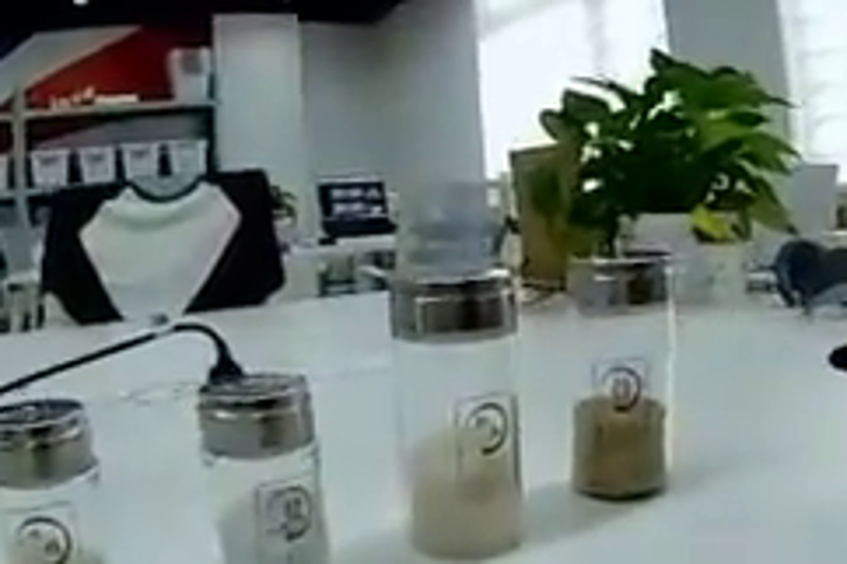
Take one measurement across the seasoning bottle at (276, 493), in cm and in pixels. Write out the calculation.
Actual span: about 4.0 cm
Opposite edges: (215, 501), (319, 488)
Span in pixels = sqrt((319 - 215)^2 + (501 - 488)^2) = 105 px
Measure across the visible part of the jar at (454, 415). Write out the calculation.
Actual span: about 5.0 cm
Opposite edges: (399, 417), (515, 414)
Span in pixels = sqrt((515 - 399)^2 + (417 - 414)^2) = 116 px
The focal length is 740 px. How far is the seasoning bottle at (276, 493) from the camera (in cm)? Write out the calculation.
Depth = focal length * actual span / span in pixels = 740 * 4.0 / 105 = 28.2 cm
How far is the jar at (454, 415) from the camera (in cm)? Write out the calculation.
Depth = focal length * actual span / span in pixels = 740 * 5.0 / 116 = 31.9 cm
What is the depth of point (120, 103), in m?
4.990
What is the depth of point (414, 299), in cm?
30.7
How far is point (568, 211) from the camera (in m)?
1.044
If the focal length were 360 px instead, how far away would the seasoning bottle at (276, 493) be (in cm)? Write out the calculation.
Depth = focal length * actual span / span in pixels = 360 * 4.0 / 105 = 13.7 cm
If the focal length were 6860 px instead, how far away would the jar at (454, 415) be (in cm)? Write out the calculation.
Depth = focal length * actual span / span in pixels = 6860 * 5.0 / 116 = 295.7 cm
